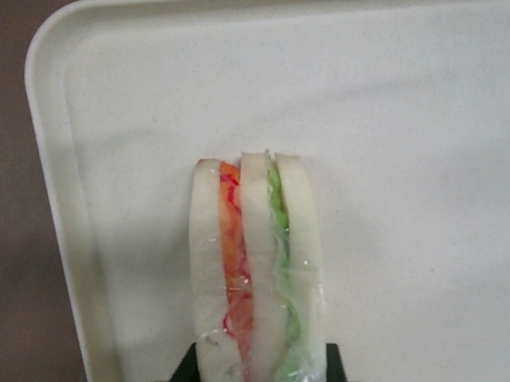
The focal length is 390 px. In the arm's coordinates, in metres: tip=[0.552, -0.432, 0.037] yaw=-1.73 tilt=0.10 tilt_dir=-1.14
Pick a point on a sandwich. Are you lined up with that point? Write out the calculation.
Sandwich: at (258, 313)
Where the gripper would land: (266, 362)
Error right in the picture ≈ -0.003 m
Error up in the picture ≈ 0.032 m
Picture right, in the arm's axes = (cos(yaw), sin(yaw)) = (cos(-1.73), sin(-1.73)) = (-0.159, -0.987)
Picture up, in the arm's axes = (-sin(yaw), cos(yaw)) = (0.987, -0.159)
Move = error right · picture right + error up · picture up = -0.003 · (-0.159, -0.987) + 0.032 · (0.987, -0.159) = (0.032, -0.002) m
Target = tip + move = (0.552, -0.432) + (0.032, -0.002) = (0.584, -0.434) m
Distance to move = √(0.032² + (-0.002)²) = 0.032 m
Lined up (within 0.02 m)? 0.032 ≥ 0.02, so no
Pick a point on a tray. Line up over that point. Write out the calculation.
Tray: at (453, 193)
Where the gripper would land: (266, 362)
Error right in the picture ≈ 0.095 m
Error up in the picture ≈ 0.070 m
Picture right, in the arm's axes = (cos(yaw), sin(yaw)) = (cos(-1.73), sin(-1.73)) = (-0.159, -0.987)
Picture up, in the arm's axes = (-sin(yaw), cos(yaw)) = (0.987, -0.159)
Move = error right · picture right + error up · picture up = 0.095 · (-0.159, -0.987) + 0.070 · (0.987, -0.159) = (0.054, -0.105) m
Target = tip + move = (0.552, -0.432) + (0.054, -0.105) = (0.606, -0.537) m
Distance to move = √(0.054² + (-0.105)²) = 0.118 m
Lined up to begin with (within 0.02 m)? 0.118 ≥ 0.02, so no
